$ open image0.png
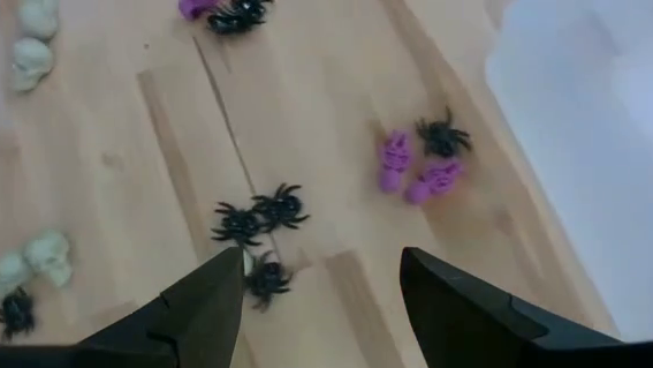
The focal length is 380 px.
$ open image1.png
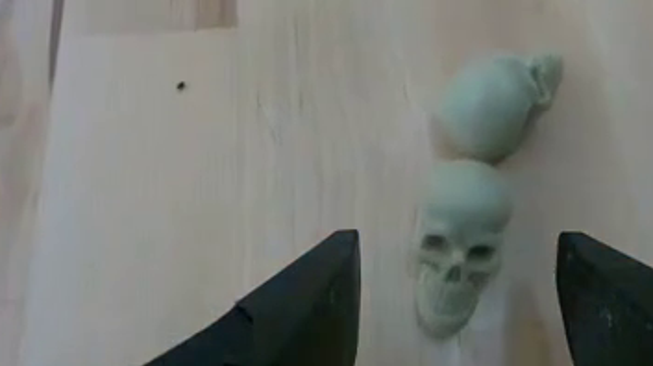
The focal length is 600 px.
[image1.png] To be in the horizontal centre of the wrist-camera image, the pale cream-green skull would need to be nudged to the left.
